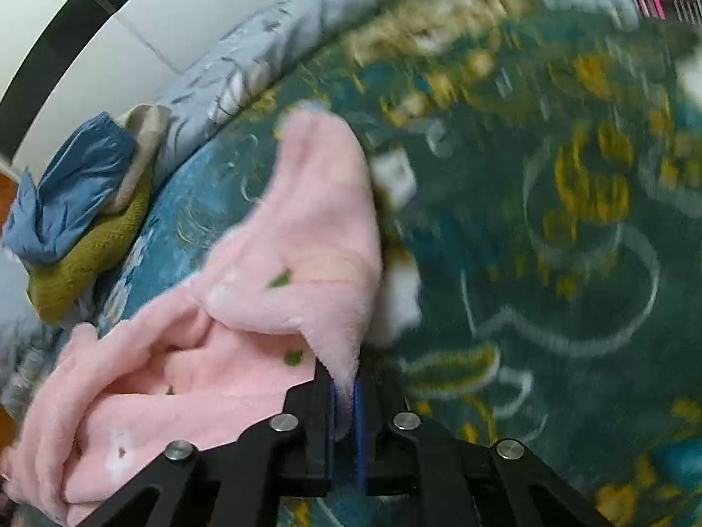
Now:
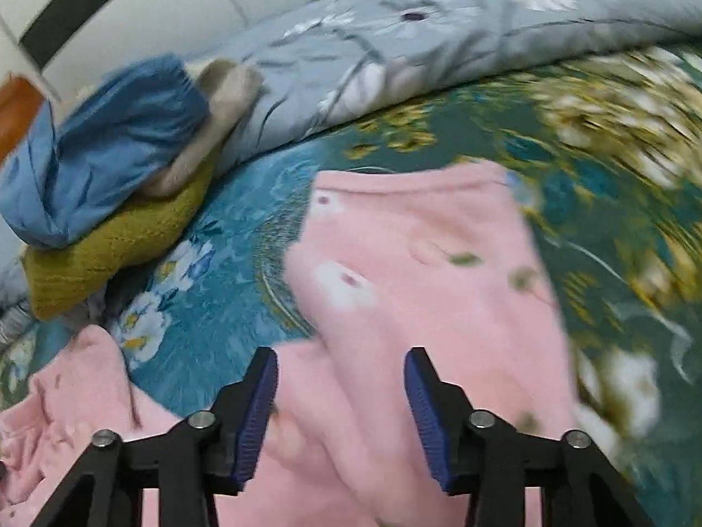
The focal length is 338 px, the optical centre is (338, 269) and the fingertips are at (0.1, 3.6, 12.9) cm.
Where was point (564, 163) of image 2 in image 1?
[353, 75]
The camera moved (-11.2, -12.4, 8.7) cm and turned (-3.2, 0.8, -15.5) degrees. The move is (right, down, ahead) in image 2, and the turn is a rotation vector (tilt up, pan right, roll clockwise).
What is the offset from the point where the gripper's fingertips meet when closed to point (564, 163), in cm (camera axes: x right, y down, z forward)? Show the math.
Match in image 1: (353, 75)
Lens distortion: too large to triangulate
Estimated depth ~ 21.5 cm
Right of the camera ~ 17.9 cm
Down from the camera ~ -8.4 cm
From the fingertips = (right, down, depth) - fingertips = (17.9, -8.4, 21.5) - (0.1, 3.6, 12.9) = (17.8, -12.0, 8.6) cm
Would the fingertips close on that exact spot? no
